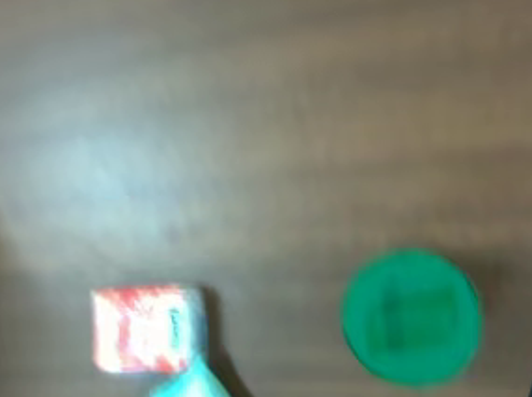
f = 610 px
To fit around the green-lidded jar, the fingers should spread 2.5 inches.
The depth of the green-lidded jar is 11.5 inches.
